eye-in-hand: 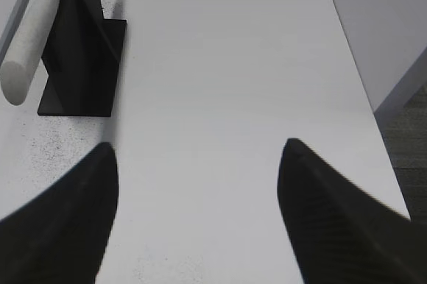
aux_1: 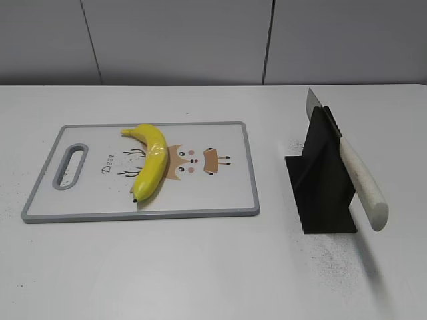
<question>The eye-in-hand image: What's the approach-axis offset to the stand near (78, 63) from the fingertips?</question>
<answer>About 25.8 cm, forward only.</answer>
